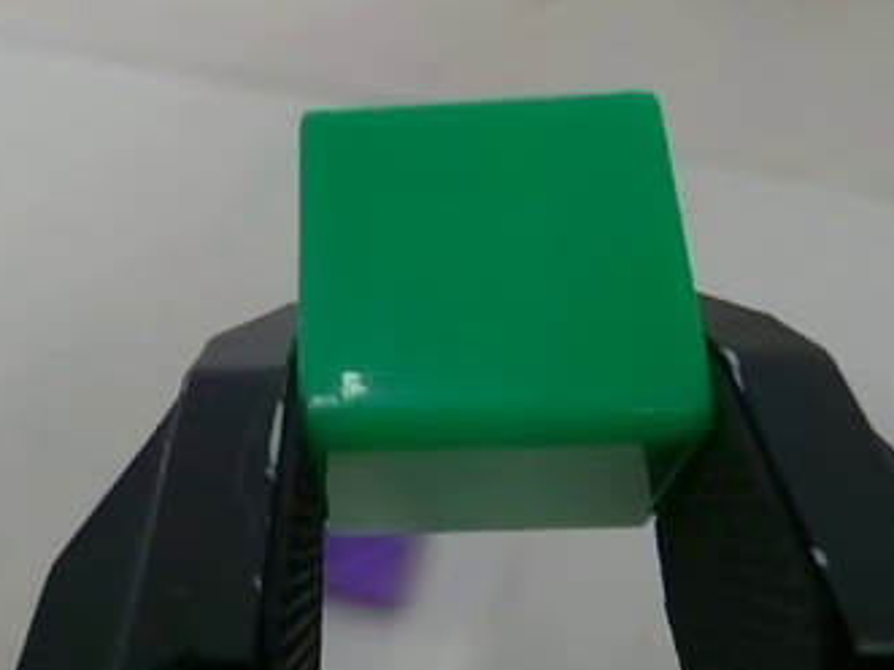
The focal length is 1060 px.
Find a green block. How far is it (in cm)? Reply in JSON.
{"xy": [498, 285], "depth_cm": 8.1}
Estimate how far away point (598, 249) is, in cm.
8.2
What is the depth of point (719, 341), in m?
0.076
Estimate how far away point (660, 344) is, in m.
0.077
